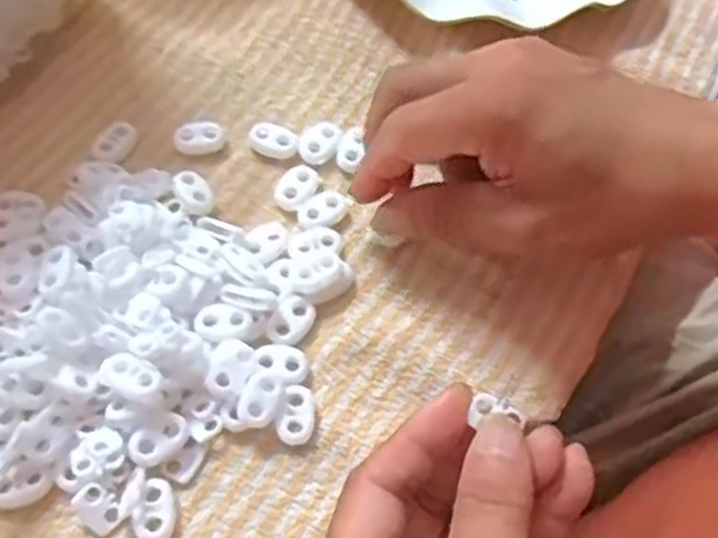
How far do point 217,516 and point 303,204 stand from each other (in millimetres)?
132

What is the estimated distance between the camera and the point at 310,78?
1.297 ft

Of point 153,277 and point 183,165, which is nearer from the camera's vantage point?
point 153,277

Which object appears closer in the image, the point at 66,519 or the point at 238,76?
the point at 66,519

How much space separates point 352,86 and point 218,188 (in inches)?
3.32

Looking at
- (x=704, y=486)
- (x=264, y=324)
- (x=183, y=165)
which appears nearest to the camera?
(x=704, y=486)

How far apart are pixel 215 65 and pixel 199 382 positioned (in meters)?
0.156

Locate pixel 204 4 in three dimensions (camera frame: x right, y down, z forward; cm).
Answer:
(-7.7, -13.0, 40.9)

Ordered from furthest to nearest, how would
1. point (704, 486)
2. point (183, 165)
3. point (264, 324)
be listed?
point (183, 165)
point (264, 324)
point (704, 486)

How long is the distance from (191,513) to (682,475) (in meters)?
0.177

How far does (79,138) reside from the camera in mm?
373

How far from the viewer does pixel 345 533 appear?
26.0 centimetres

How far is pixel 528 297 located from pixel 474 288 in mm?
22

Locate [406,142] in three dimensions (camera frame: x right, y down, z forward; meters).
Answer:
(0.017, -0.046, 0.302)

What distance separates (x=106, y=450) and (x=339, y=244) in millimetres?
123

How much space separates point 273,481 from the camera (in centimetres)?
31.2

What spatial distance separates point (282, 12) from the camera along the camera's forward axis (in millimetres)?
411

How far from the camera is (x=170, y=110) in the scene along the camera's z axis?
0.382 metres

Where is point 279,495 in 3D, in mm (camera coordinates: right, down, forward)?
(-29, 83, 311)

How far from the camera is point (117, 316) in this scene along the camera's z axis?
1.020 feet

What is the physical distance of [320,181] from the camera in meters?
0.368

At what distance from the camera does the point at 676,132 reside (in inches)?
11.66
